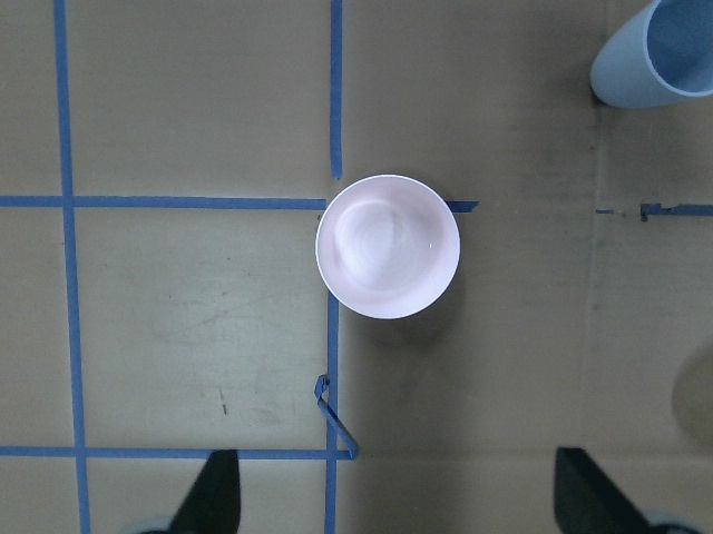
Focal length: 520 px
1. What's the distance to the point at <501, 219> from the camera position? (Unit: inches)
18.5 in
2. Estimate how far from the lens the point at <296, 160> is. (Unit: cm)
46.1 cm
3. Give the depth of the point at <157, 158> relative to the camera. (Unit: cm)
45.9 cm
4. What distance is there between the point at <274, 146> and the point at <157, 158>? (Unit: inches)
4.1 in
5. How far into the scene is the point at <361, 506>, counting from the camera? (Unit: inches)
19.8 in
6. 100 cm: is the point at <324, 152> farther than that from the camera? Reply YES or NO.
NO
